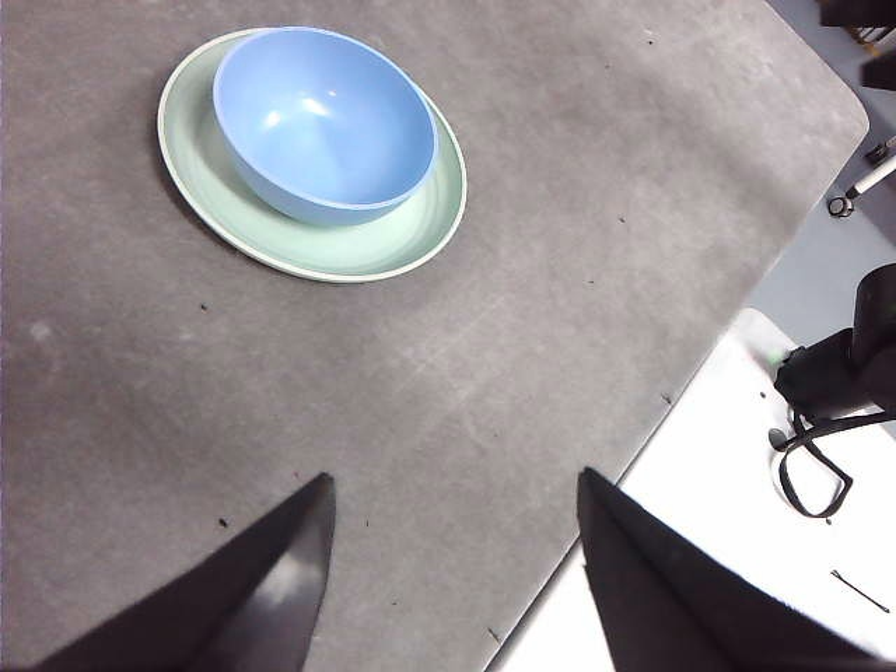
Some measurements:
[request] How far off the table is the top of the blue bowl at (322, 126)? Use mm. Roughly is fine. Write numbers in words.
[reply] fifty-six millimetres
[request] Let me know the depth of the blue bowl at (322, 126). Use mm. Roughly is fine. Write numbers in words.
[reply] four hundred thirty-seven millimetres
